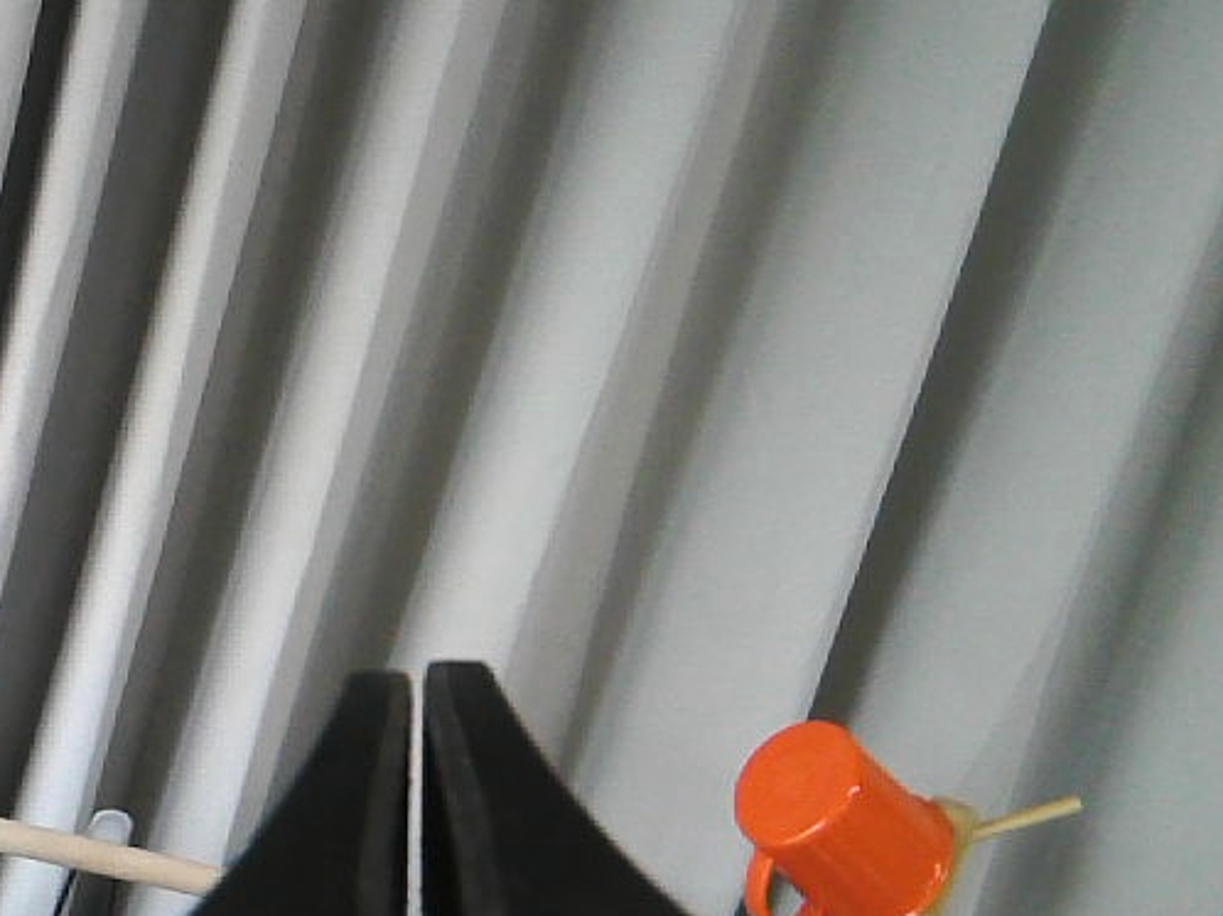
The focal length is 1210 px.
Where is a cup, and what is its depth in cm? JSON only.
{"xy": [865, 848], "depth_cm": 49.6}
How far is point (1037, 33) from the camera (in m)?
0.599
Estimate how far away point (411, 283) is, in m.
0.610
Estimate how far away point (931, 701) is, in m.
0.671
